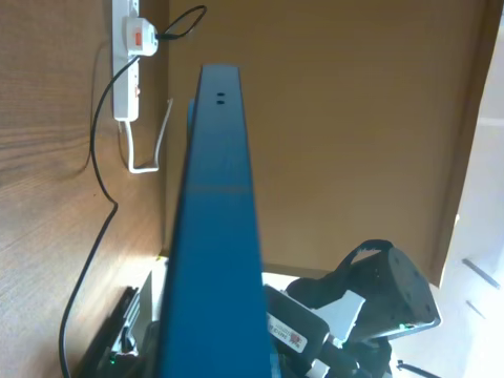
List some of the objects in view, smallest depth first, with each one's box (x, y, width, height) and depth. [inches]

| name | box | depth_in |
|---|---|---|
| white power plug | [126, 18, 33, 39] | 19.4 |
| white power strip | [112, 0, 28, 122] | 20.8 |
| brown cardboard panel | [167, 0, 335, 282] | 34.6 |

